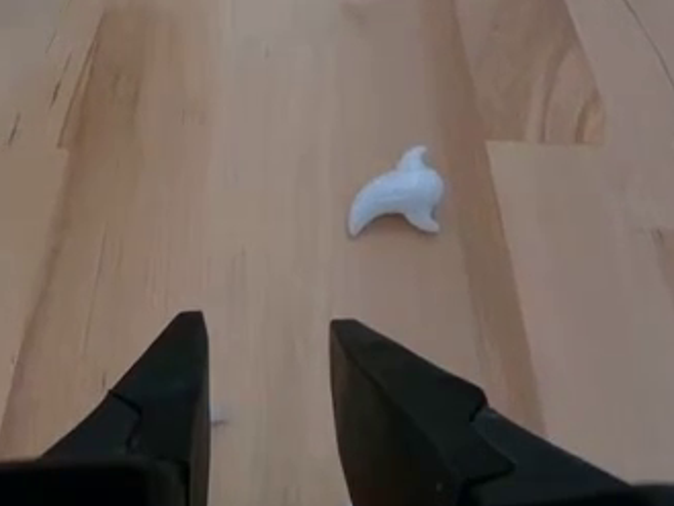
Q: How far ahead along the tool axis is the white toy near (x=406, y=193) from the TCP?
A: 3.8 in
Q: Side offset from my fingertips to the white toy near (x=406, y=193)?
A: 1.5 in right
